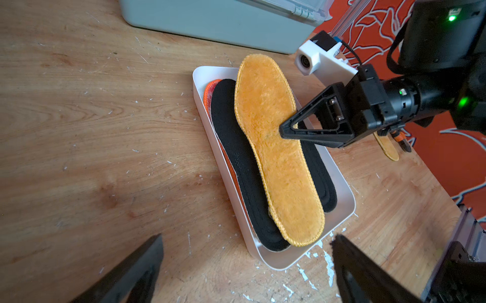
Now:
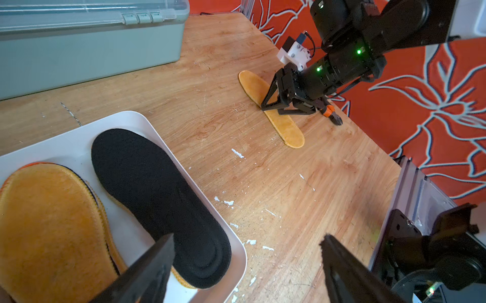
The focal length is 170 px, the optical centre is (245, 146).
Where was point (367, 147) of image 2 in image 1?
[431, 181]
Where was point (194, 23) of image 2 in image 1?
hidden
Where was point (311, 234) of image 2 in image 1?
[386, 222]
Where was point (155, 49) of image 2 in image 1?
[288, 39]
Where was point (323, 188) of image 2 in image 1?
[395, 193]
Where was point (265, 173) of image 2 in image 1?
[351, 159]
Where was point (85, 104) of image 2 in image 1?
[238, 60]
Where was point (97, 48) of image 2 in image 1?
[263, 24]
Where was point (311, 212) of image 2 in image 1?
[386, 206]
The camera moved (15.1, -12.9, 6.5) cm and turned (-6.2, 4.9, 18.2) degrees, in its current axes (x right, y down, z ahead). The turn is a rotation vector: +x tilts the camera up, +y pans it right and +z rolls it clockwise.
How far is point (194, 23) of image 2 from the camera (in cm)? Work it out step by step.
Same point in image 1: hidden, so can't triangulate
Estimated depth ≈ 47.8 cm
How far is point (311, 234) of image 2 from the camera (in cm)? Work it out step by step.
Same point in image 1: (386, 222)
Lens distortion: small, but non-square pixels can throw off triangulation
Estimated depth ≈ 29.3 cm
